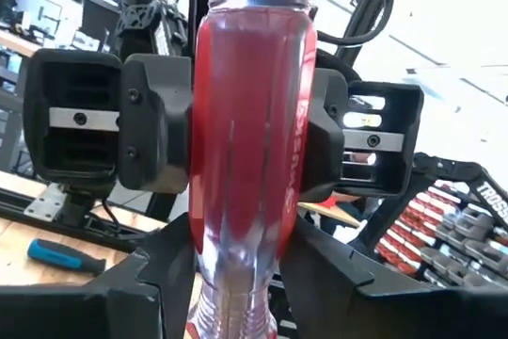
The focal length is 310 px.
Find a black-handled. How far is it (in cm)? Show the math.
Location: (55, 254)
Edge pixels: (64, 268), (70, 246)
Size in the image = sqrt((70 - 64)^2 + (268 - 246)^2) = 23 px
Real size: about 3.4 cm
Distance = focal length * real size / size in the image = 310 * 3.4 / 23 = 45.8 cm
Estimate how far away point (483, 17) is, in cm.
310.6
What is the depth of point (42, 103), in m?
0.141
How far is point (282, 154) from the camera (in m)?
0.080
